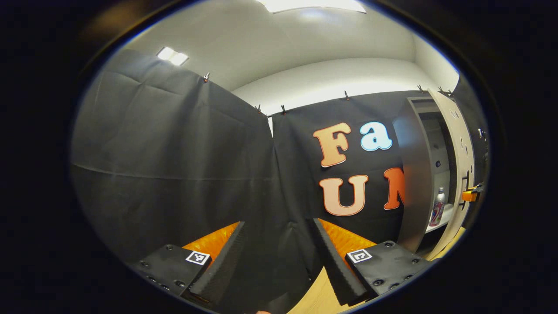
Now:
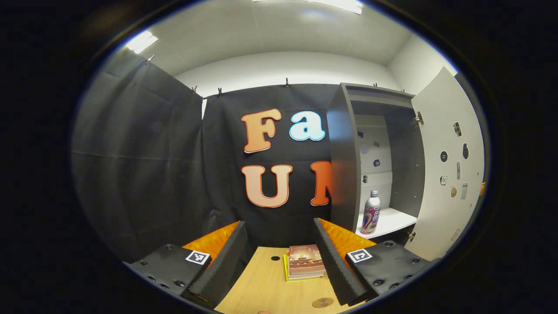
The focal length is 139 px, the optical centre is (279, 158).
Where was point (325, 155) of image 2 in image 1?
[397, 161]
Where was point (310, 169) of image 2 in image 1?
[383, 177]
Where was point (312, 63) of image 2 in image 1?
[354, 70]
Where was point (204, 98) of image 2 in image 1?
[268, 117]
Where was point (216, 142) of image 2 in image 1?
[291, 158]
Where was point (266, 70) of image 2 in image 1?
[315, 83]
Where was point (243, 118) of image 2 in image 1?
[315, 134]
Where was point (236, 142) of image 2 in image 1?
[310, 158]
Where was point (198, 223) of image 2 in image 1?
[277, 236]
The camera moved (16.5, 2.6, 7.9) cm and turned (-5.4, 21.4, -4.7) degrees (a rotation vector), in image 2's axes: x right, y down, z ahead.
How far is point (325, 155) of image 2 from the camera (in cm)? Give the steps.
Same point in image 1: (397, 161)
Lens distortion: too large to triangulate
Depth ≈ 84.4 cm
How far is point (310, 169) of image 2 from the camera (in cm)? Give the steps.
Same point in image 1: (383, 177)
Lens distortion: too large to triangulate
Depth ≈ 85.4 cm
